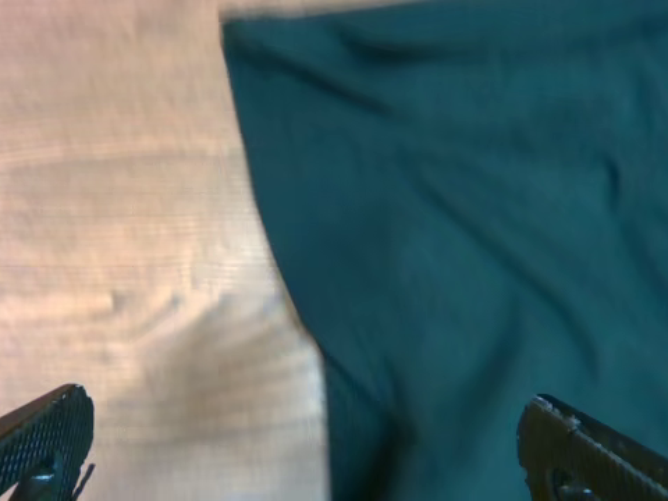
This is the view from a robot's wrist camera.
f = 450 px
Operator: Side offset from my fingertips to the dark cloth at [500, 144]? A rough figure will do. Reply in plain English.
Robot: The side offset from the fingertips to the dark cloth at [500, 144] works out to 0.12 m right.
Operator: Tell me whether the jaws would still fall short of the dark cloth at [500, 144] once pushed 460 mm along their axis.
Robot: no
